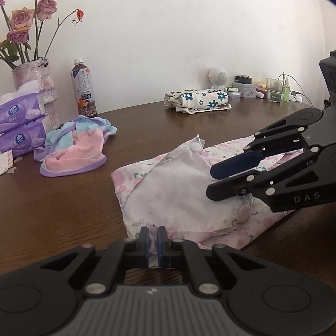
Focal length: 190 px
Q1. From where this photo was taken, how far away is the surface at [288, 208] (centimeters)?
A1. about 11.9 cm

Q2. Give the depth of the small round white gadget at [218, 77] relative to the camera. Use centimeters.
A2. about 70.3 cm

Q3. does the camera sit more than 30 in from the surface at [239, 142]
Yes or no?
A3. no

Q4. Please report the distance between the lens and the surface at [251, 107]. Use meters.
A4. about 0.615 m

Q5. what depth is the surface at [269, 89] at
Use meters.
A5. about 0.720 m

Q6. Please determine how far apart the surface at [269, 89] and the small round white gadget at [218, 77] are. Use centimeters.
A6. about 24.9 cm

